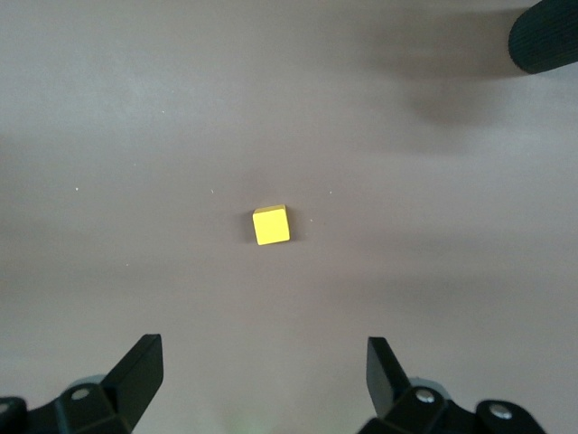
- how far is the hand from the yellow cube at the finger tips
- 0.370 m.
